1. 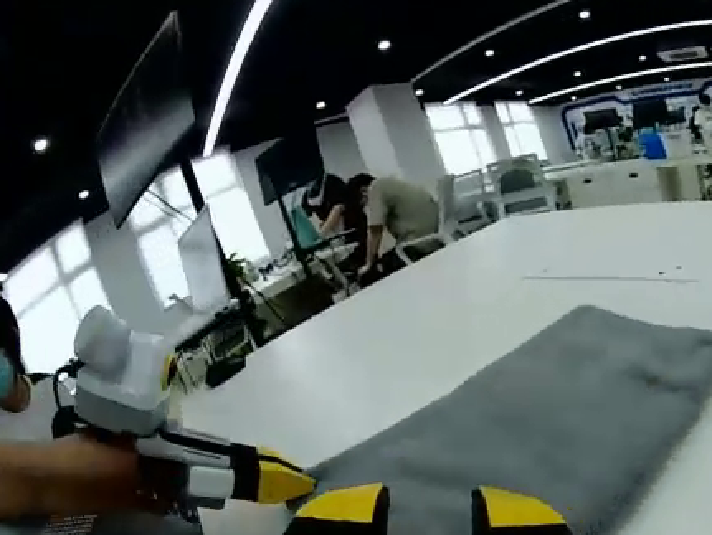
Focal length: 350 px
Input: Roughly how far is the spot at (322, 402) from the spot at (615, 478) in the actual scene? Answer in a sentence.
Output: The 3D distance between the spot at (322, 402) and the spot at (615, 478) comes to 32.9 centimeters.
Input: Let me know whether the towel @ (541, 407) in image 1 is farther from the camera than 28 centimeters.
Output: No
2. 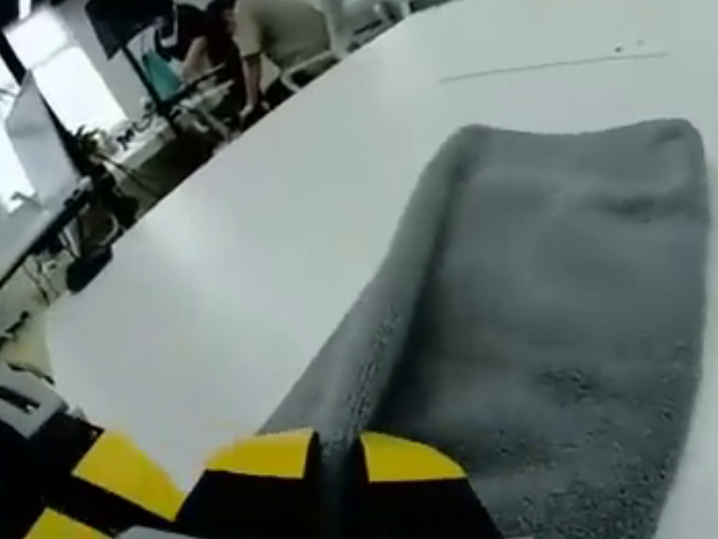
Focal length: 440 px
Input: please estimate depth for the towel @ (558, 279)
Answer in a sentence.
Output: The towel @ (558, 279) has a depth from the camera of 18.5 centimeters.
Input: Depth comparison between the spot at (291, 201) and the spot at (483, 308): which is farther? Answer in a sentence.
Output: Looking at the spot at (291, 201) and the spot at (483, 308), the one further back is the spot at (291, 201).
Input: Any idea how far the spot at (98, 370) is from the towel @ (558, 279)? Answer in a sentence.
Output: Measured in 3D, the distance from the spot at (98, 370) to the towel @ (558, 279) is 38.4 centimeters.
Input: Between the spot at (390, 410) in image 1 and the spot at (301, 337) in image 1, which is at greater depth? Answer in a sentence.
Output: Given the spot at (390, 410) in image 1 and the spot at (301, 337) in image 1, the farther one from the lens is the spot at (301, 337) in image 1.
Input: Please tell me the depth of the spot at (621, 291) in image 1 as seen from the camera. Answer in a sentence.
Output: The z-distance from the camera to the spot at (621, 291) in image 1 is 35.2 centimeters.
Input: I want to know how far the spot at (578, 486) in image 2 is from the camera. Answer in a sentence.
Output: The camera's distance to the spot at (578, 486) in image 2 comes out to 12.2 centimeters.
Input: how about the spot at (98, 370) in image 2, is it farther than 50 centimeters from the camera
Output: No
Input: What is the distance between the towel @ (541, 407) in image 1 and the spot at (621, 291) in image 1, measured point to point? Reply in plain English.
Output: Straight-line distance, the towel @ (541, 407) in image 1 to the spot at (621, 291) in image 1: 26.1 centimeters.
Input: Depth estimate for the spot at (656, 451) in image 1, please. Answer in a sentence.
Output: From the lens, the spot at (656, 451) in image 1 is about 12.2 centimeters away.
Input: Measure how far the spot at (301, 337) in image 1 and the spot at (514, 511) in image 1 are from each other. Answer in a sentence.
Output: The actual distance between the spot at (301, 337) in image 1 and the spot at (514, 511) in image 1 is close to 66.1 centimeters.
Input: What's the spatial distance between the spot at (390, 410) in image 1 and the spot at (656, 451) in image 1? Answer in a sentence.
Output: The real-world distance between the spot at (390, 410) in image 1 and the spot at (656, 451) in image 1 is approximately 24.6 centimeters.
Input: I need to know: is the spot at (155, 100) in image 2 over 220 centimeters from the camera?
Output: No
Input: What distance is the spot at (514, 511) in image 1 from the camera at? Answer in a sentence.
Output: Looking through the camera, the spot at (514, 511) in image 1 is about 7.2 centimeters away.
